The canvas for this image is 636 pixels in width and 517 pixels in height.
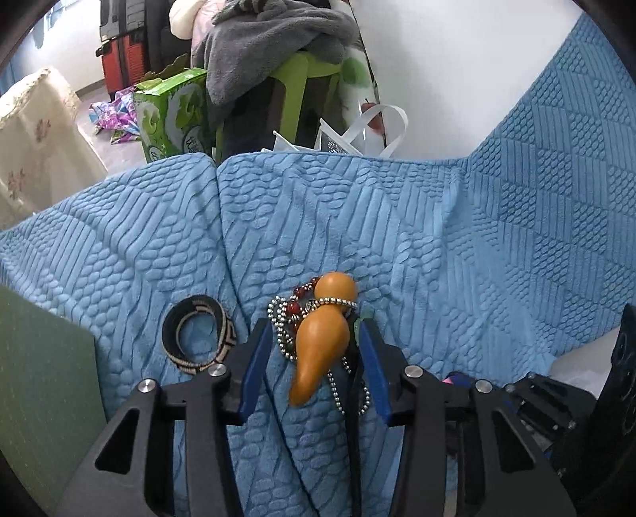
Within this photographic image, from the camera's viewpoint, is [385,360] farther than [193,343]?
No

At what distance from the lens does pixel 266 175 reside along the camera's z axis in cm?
20.1

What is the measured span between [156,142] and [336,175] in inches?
20.68

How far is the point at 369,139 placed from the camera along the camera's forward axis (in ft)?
1.75

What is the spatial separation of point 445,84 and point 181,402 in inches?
23.72

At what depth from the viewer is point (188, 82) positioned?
1.326 ft

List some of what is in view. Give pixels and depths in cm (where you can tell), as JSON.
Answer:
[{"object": "green box", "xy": [43, 390]}, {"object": "orange gourd pendant", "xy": [322, 338], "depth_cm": 12.1}, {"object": "patterned black bangle", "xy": [198, 338]}]

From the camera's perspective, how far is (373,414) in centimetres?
13.5

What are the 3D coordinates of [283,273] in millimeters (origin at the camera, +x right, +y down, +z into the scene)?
(-21, 8, 166)

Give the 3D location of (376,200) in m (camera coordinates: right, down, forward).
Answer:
(0.058, -0.058, 0.219)

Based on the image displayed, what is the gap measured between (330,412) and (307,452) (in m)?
0.03

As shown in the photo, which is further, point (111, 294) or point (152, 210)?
point (152, 210)

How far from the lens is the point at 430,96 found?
403mm

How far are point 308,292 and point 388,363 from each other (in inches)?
3.34

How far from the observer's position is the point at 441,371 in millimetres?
161

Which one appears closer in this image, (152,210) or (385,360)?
(385,360)

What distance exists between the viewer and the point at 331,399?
0.441 feet

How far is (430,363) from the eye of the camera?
0.16 m
